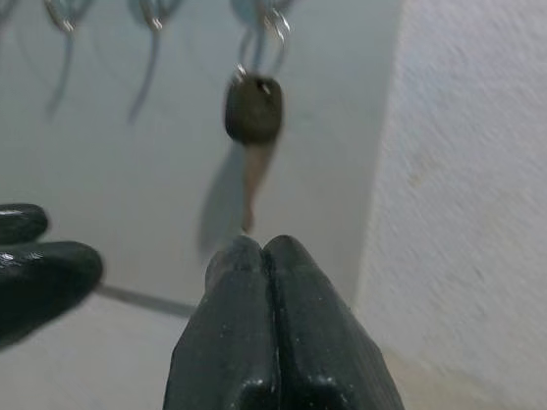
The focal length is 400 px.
Side to side, the width of the dark key fob is about 26 millimetres.
The camera is separated from the dark key fob by 175 millimetres.
